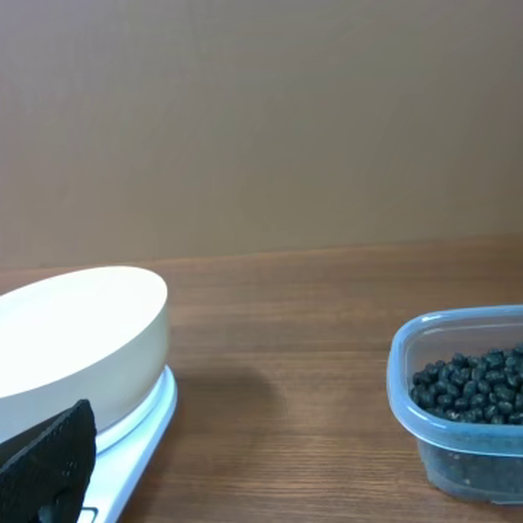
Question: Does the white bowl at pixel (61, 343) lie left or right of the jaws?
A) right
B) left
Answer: B) left

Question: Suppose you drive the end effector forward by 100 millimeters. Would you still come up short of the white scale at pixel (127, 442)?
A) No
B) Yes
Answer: B) Yes

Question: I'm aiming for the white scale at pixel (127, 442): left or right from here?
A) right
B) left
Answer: B) left

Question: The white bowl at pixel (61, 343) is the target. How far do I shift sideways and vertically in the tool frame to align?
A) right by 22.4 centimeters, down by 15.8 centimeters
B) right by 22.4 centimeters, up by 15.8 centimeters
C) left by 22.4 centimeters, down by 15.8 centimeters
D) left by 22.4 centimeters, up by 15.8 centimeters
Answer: C) left by 22.4 centimeters, down by 15.8 centimeters

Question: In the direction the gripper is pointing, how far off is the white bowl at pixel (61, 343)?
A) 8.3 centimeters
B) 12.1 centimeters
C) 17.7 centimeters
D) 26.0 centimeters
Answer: D) 26.0 centimeters

